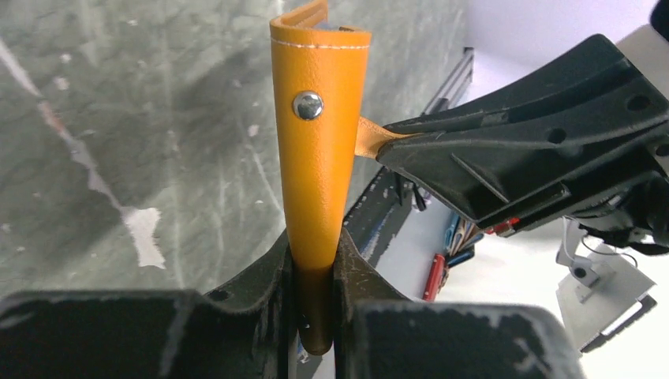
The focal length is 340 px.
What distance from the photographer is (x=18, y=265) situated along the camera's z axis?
119mm

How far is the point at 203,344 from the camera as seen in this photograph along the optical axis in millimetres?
33

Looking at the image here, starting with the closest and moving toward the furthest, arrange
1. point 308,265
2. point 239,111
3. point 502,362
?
1. point 502,362
2. point 308,265
3. point 239,111

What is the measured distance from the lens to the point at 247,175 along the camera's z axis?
0.206 m

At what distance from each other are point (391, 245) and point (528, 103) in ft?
1.059

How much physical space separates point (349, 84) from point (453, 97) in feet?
1.874

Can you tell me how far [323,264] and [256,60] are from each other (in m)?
0.139

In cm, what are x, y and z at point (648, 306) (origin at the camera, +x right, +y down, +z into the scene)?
(53.3, 19.4, 57.0)

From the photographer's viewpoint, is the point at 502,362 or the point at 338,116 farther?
the point at 338,116

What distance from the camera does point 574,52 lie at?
0.556 ft

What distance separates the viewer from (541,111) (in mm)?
170

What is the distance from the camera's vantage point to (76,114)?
0.124 meters

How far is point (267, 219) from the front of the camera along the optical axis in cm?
23.2

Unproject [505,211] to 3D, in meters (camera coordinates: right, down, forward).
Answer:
(0.097, 0.011, 0.191)

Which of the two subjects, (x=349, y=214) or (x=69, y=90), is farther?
(x=349, y=214)

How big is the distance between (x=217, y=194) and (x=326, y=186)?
0.391ft

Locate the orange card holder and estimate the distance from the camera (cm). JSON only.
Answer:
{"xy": [319, 158], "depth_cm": 8.4}

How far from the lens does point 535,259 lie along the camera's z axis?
3.309 feet
